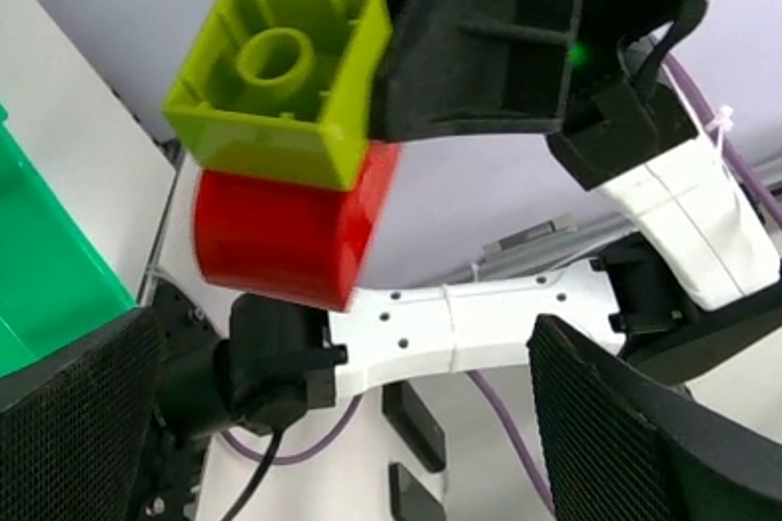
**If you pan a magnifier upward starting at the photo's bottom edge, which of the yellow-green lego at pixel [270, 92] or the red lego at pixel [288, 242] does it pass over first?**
the red lego

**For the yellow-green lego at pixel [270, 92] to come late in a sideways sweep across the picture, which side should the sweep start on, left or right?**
right

